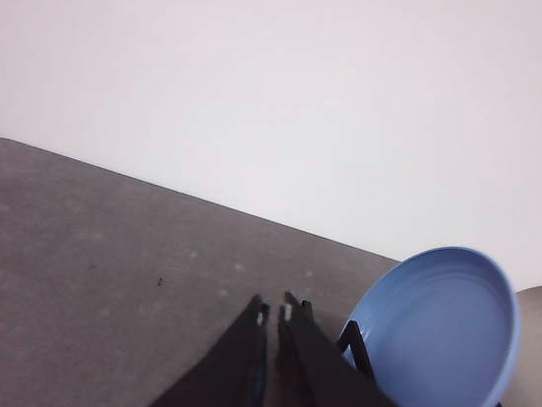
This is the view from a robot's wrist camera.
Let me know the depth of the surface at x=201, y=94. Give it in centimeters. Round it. Maybe 71 cm.
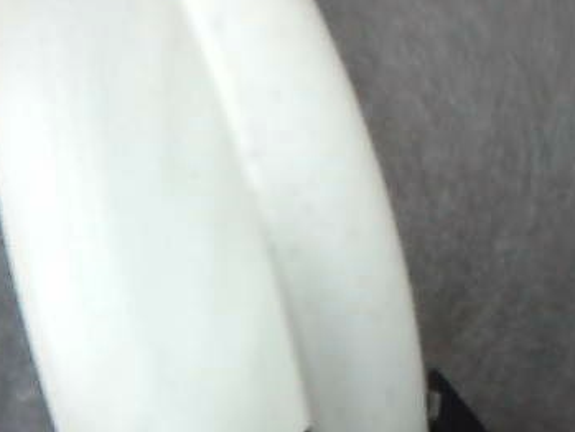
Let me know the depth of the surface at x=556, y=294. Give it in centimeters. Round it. Maybe 17 cm.
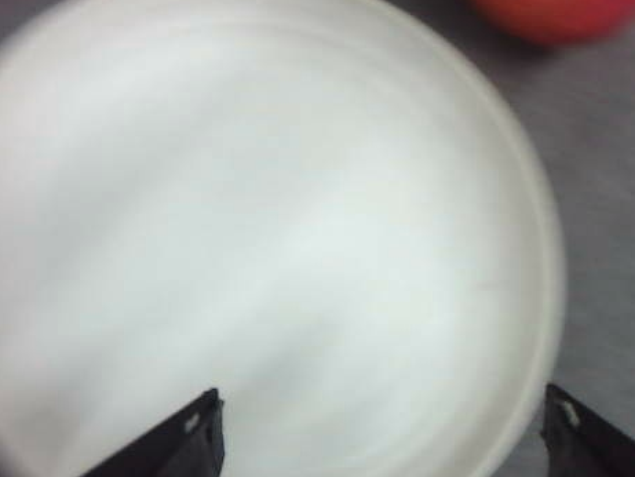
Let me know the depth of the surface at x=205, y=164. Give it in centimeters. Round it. Maybe 24 cm.
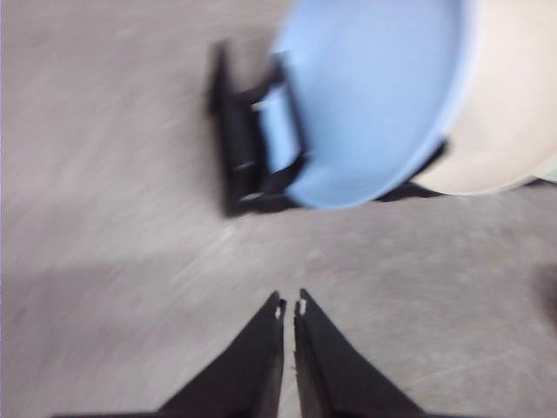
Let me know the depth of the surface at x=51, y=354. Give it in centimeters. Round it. Maybe 26 cm.
